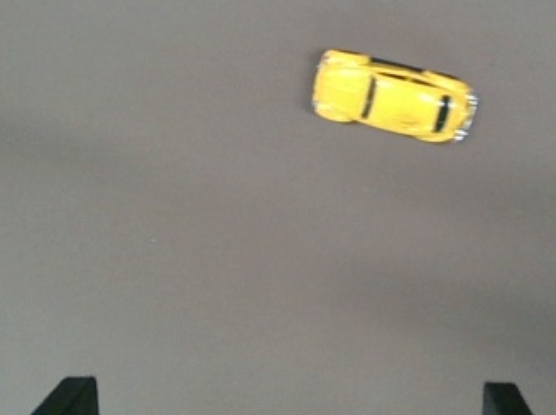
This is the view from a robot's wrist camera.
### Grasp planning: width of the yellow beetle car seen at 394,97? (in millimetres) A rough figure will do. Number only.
46

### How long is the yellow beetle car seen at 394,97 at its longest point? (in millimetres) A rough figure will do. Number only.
111

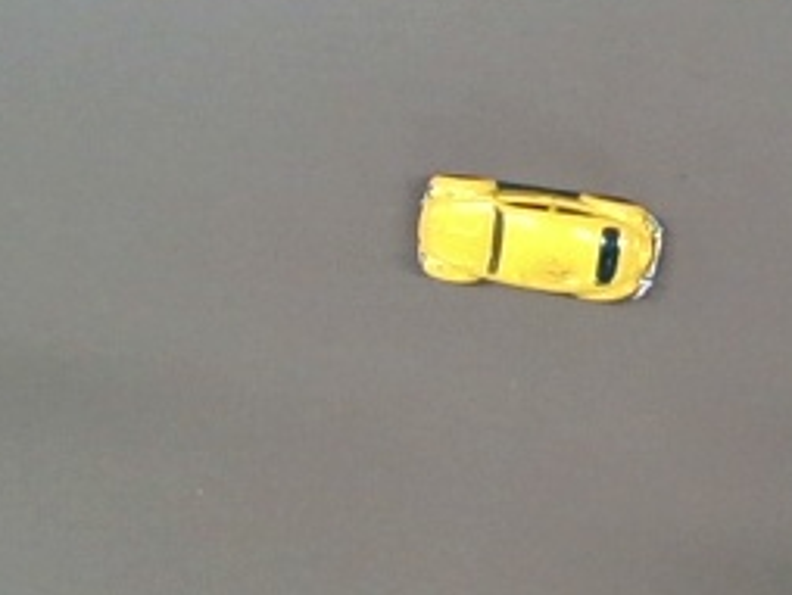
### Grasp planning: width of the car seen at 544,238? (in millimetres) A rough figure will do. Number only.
44

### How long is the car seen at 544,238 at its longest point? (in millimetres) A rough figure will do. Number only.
108

